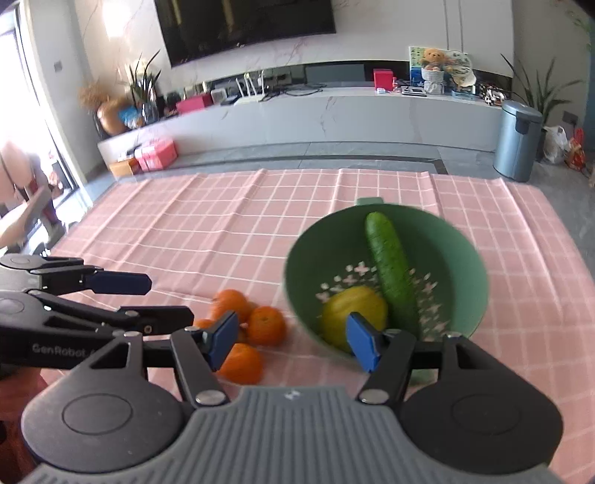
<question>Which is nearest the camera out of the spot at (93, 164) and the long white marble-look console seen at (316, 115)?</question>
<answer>Pretty sure it's the long white marble-look console seen at (316, 115).</answer>
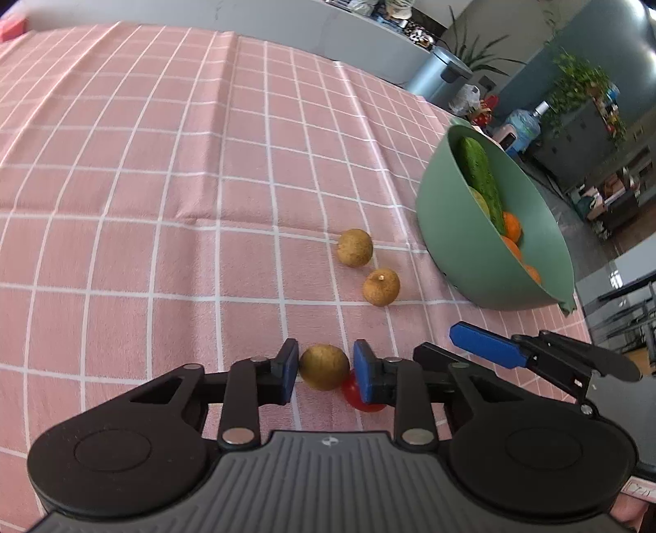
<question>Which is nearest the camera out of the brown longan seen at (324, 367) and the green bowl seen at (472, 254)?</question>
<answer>Pretty sure it's the brown longan.</answer>
